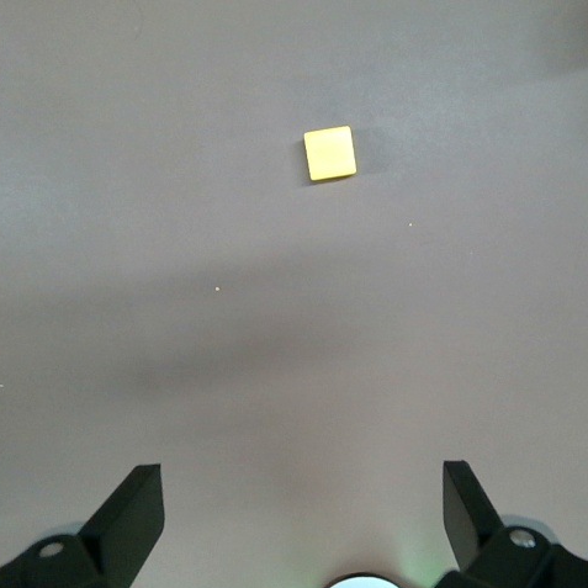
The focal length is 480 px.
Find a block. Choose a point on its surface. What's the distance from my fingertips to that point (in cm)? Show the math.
Where the fingertips would meet: at (303, 471), depth ≈ 16.4 cm
Block: at (329, 154), depth ≈ 50.7 cm
Ahead = object depth − fingertip depth = 50.7 − 16.4 = 34.3 cm
Right of the fingertips ≈ 0.6 cm
Down from the fingertips ≈ -21.2 cm
Distance = √(ahead² + right² + down²) = √(34.3² + 0.6² + (-21.2)²) = 40.3 cm
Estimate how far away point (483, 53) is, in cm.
52.2
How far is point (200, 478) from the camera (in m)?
0.644
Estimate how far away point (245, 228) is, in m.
0.565
